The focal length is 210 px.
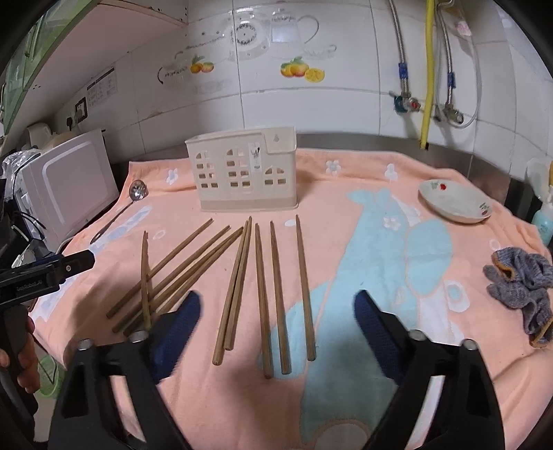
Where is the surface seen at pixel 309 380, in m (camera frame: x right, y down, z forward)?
(0.027, 0.119, 0.145)

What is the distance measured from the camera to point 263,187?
0.361 metres

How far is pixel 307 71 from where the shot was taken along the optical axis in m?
0.373

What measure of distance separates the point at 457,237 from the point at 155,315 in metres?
0.462

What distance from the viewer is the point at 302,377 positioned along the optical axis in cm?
14.7

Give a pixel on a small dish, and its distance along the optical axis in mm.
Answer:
(453, 201), 349 mm

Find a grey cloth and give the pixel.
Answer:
(522, 277)

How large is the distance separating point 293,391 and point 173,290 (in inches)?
7.10

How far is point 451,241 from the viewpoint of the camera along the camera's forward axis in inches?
10.28

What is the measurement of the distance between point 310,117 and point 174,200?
1.249 ft

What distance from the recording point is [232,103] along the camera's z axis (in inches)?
17.25

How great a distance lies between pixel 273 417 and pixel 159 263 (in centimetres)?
25.2

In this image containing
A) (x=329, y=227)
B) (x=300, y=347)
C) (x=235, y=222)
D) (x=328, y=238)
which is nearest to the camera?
(x=300, y=347)

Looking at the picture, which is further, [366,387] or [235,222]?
[235,222]

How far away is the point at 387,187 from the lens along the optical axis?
0.437 meters

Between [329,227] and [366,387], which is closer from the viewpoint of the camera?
[366,387]

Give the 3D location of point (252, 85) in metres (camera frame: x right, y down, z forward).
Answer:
(-0.055, -0.352, 0.408)

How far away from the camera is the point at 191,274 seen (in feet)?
0.844

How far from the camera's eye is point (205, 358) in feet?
0.541
